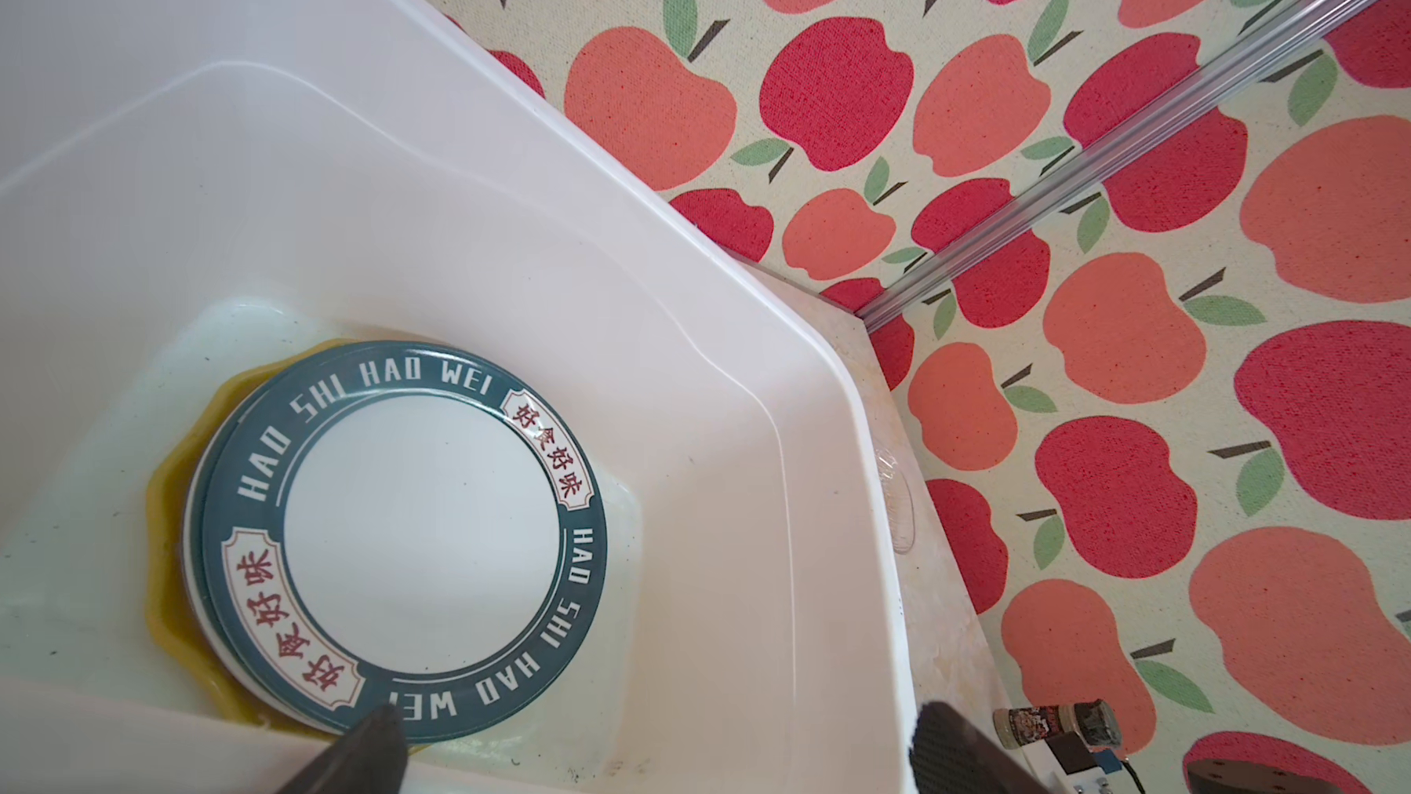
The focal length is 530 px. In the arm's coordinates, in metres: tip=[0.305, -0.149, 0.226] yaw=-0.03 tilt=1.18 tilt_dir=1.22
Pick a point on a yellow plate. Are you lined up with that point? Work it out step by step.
Yellow plate: at (172, 618)
Going straight down, the gripper lands at: (364, 776)
Offset right in the image: about -0.086 m
Offset up in the image: about 0.043 m
Image right, in the arm's axes = (cos(yaw), sin(yaw)) = (cos(-0.03), sin(-0.03)) = (1.000, -0.030)
Image up, in the arm's axes = (-sin(yaw), cos(yaw)) = (0.030, 1.000)
Move = offset right * image right + offset up * image up = -0.086 * (1.000, -0.030) + 0.043 * (0.030, 1.000) = (-0.085, 0.046) m
Target = tip + move = (0.305, -0.149) + (-0.085, 0.046) = (0.220, -0.103) m
Length of the move = sqrt((-0.085)^2 + 0.046^2) = 0.097 m
Lined up (within 0.02 m)? 0.097 >= 0.02, so no
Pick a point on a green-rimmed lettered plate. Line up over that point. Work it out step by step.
Green-rimmed lettered plate: at (416, 537)
Going straight down, the gripper lands at: (364, 776)
Offset right in the image: about -0.013 m (as if seen from straight overhead; perspective puts the point's pixel right of the landing spot)
Offset up in the image: about 0.091 m
Image right, in the arm's axes = (cos(yaw), sin(yaw)) = (cos(-0.03), sin(-0.03)) = (1.000, -0.030)
Image up, in the arm's axes = (-sin(yaw), cos(yaw)) = (0.030, 1.000)
Move = offset right * image right + offset up * image up = -0.013 * (1.000, -0.030) + 0.091 * (0.030, 1.000) = (-0.010, 0.091) m
Target = tip + move = (0.305, -0.149) + (-0.010, 0.091) = (0.295, -0.058) m
Length of the move = sqrt((-0.010)^2 + 0.091^2) = 0.092 m
Already lined up (within 0.02 m)? 0.092 >= 0.02, so no
